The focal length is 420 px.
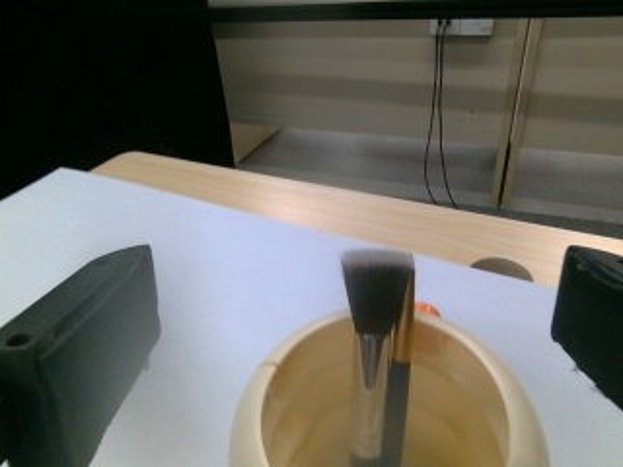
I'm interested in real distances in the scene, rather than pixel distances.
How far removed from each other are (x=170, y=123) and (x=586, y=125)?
4.236 feet

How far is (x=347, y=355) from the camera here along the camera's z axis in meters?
0.176

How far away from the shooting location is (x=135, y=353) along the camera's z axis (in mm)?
82

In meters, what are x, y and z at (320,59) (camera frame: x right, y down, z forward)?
(0.031, -0.614, 1.486)

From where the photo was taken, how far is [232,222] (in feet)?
1.345

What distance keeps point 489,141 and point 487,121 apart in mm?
68

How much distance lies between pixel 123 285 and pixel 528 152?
1.568 meters

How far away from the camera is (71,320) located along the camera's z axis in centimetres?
6.5

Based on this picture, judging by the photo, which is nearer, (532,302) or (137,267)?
(137,267)

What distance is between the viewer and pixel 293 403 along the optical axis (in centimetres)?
17.2

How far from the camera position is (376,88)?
1.441 meters

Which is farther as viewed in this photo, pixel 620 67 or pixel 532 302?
pixel 620 67

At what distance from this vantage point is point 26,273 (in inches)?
15.01

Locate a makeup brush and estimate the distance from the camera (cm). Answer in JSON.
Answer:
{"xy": [378, 341], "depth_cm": 15.0}

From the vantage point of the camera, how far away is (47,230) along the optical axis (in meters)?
0.437

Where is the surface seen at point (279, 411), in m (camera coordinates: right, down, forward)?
(-0.013, 0.070, 0.166)

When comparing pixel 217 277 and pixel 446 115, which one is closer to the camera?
pixel 217 277
